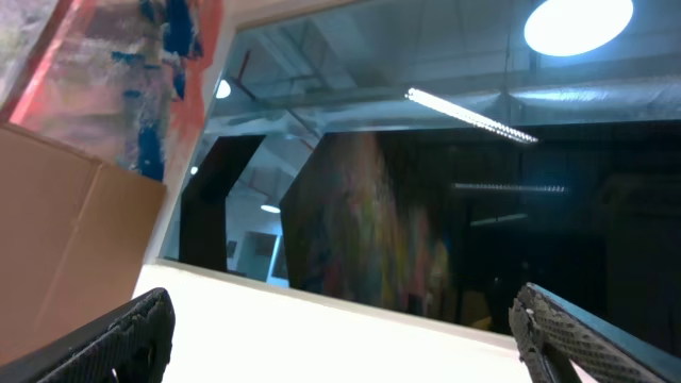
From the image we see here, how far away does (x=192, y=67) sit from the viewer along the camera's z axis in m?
1.246

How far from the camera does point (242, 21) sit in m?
1.360

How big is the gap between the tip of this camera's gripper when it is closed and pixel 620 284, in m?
0.674

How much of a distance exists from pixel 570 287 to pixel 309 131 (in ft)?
2.420

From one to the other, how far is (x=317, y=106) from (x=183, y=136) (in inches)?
20.60

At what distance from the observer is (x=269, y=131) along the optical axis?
3.621 ft

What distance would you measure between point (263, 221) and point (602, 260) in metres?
0.778

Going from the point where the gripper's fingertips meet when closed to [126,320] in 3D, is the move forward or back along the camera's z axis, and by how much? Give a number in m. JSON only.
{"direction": "back", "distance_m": 0.019}

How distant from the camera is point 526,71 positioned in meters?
0.781

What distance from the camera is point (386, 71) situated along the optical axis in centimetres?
97.0

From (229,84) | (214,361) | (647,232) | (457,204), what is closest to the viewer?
(647,232)

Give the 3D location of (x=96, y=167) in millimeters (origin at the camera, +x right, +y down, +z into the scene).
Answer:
(-674, -63, 957)

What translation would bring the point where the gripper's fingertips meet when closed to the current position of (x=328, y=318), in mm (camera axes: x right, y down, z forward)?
(-20, 246, 659)

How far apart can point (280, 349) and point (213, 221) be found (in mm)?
477

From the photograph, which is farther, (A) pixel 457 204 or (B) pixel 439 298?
(A) pixel 457 204

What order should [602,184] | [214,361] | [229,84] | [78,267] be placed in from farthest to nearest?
1. [229,84]
2. [78,267]
3. [214,361]
4. [602,184]

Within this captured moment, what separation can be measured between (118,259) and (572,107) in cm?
123.5

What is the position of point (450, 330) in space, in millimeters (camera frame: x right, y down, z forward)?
(213, 264, 647)

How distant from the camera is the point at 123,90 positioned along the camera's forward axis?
103.7 centimetres

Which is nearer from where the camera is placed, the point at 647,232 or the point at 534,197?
the point at 647,232

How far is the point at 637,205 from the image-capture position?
588 millimetres

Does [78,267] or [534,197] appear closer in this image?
[534,197]

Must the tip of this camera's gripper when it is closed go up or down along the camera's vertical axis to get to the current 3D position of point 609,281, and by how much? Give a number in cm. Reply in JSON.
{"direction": "down", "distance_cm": 11.8}

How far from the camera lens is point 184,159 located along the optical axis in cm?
122.9

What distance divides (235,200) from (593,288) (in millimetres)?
903

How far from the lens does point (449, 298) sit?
2.255ft

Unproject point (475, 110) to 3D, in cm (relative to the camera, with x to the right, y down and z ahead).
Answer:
(32.1, -18.6, 80.3)
